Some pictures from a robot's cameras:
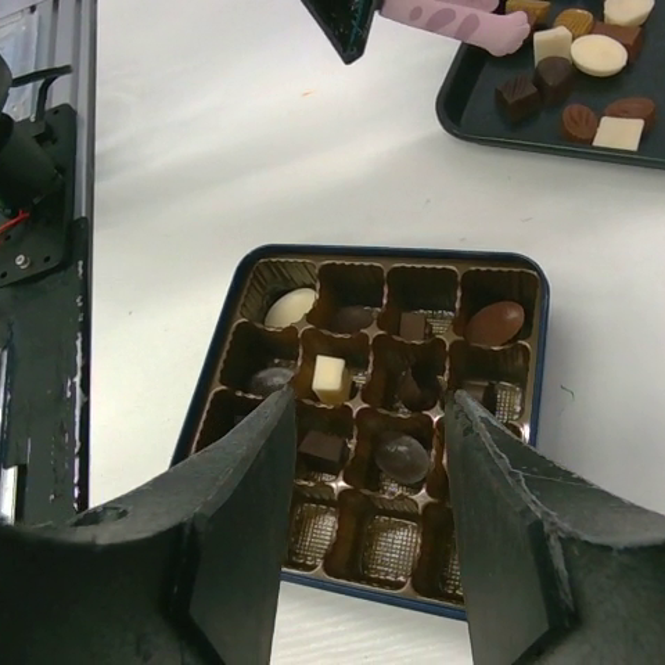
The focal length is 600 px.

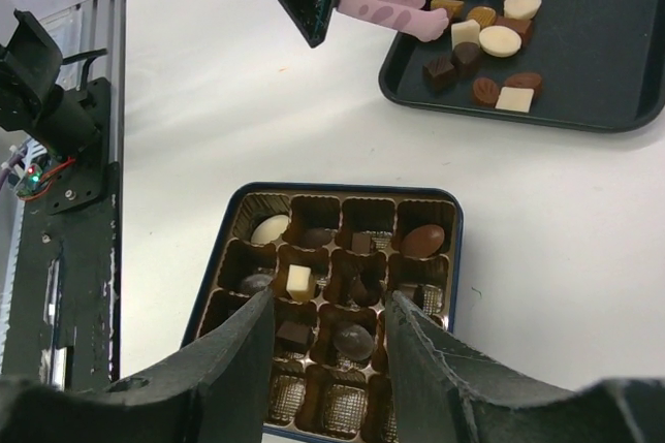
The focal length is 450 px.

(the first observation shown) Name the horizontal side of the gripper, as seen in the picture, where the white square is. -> right
